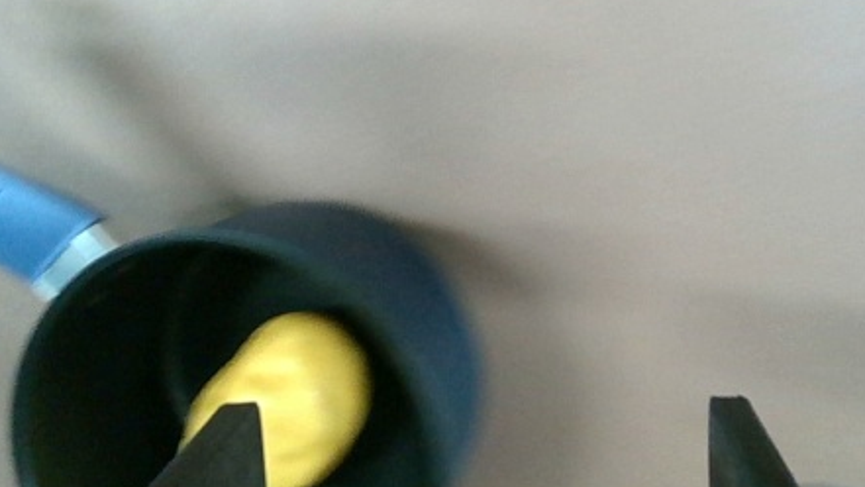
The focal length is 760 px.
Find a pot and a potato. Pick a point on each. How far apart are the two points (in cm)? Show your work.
Pot: pixel (444, 348), depth ≈ 28.2 cm
Potato: pixel (287, 407), depth ≈ 31.0 cm
Gap across the image ≈ 7.5 cm
Depth gap = 31.0 − 28.2 = 2.8 cm
Straight-line distance = √(gap across the image² + depth gap²) = √(7.5² + 2.8²) = 8.0 cm
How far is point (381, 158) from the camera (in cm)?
33.1
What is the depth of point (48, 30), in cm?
34.7
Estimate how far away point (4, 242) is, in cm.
26.7
